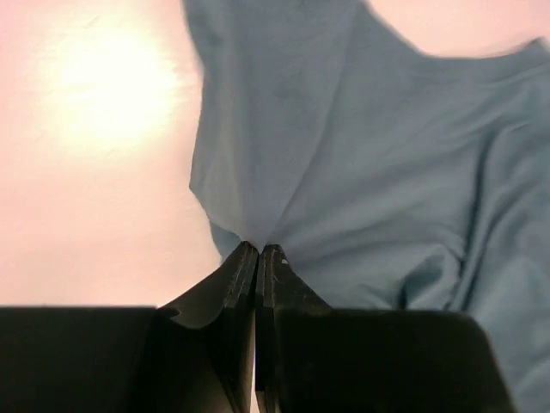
Q1. Could you figure out which of point (546,201) and point (319,243) is farther away?
A1. Point (546,201)

Q2. I'd like to know the distance between the t-shirt at (369,155) and point (430,49).
A2. 10.3cm

Q3. Point (381,320) or the t-shirt at (369,155), farther from camera?
A3. The t-shirt at (369,155)

Q4. whats closer to the camera point (137,349) or point (134,147)
A4. Point (137,349)

Q5. Determine whether point (39,126) is positioned farther from the camera than point (430,49). Yes or no?
A5. No

